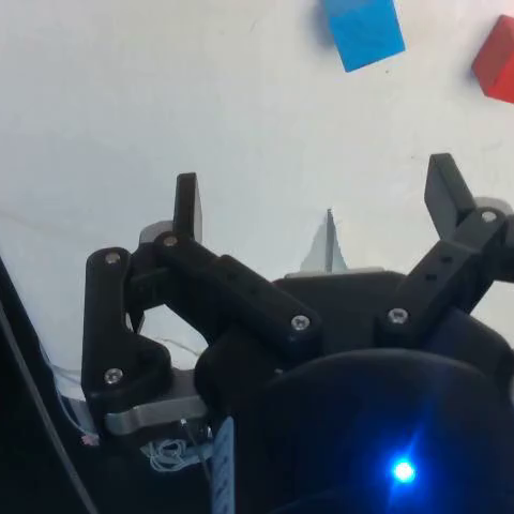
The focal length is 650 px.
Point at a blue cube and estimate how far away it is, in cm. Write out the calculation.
Pixel: (365, 27)
Edge pixels: (335, 36), (397, 20)
Apparent size = sqrt((397 - 335)^2 + (36 - 20)^2) = 64 px
Real size ≈ 4.6 cm
Distance = focal length * real size / apparent size = 650 * 4.6 / 64 = 46.7 cm
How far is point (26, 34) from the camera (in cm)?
55.5
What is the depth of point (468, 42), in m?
0.56
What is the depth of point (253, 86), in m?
0.59
